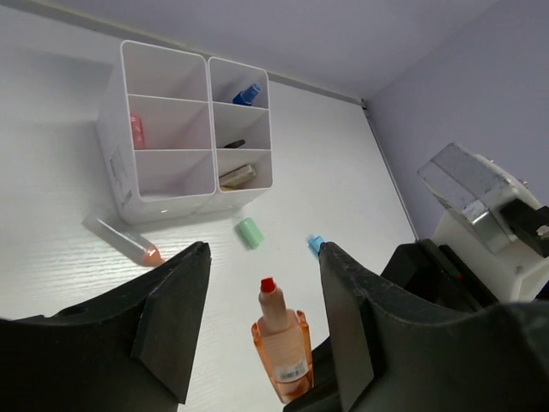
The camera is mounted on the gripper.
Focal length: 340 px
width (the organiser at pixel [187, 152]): 21 cm
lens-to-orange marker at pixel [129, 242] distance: 38 cm
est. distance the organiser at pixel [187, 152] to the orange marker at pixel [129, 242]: 12 cm
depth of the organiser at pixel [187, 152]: 38 cm
